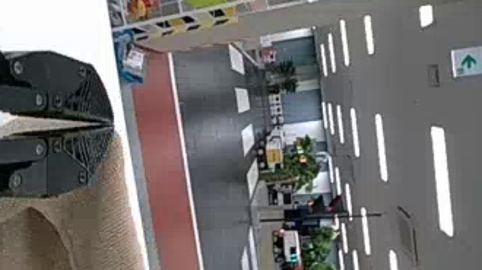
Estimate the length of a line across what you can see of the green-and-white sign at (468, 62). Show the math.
Actual size ≈ 21.5 cm
Edge pixels: (467, 49), (470, 75)
Size in pixels = √((470 − 467)² + (75 − 49)²) = 26 px
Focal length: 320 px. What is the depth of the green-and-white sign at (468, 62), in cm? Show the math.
Distance = focal length × actual size / size in pixels = 320 × 21.5 / 26 = 264.6 cm
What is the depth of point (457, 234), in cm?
347.0
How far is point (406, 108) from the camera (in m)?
4.555
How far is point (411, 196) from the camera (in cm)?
479.1
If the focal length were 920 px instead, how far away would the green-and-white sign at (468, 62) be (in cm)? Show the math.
Distance = focal length × actual size / size in pixels = 920 × 21.5 / 26 = 760.8 cm
